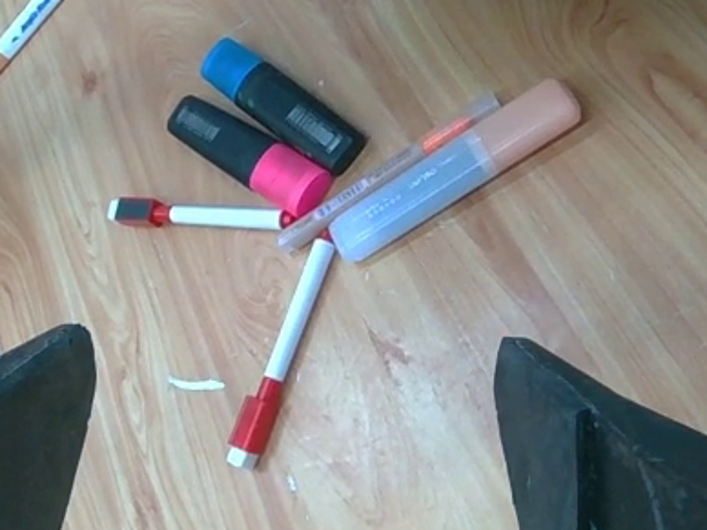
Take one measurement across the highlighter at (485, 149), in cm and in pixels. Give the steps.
True size ≈ 11.7 cm
Edges: (336, 245), (571, 95)
Size in pixels = √((571 − 336)² + (245 − 95)²) = 279 px
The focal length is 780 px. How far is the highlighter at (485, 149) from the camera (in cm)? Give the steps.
Distance from the camera = focal length × true size ÷ size in pixels = 780 × 11.7 ÷ 279 = 32.7 cm
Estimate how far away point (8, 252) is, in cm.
46.3
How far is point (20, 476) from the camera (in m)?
0.115
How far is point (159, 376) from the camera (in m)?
0.387
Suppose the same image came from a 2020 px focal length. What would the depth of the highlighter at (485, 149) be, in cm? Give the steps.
Distance from the camera = focal length × true size ÷ size in pixels = 2020 × 11.7 ÷ 279 = 84.7 cm
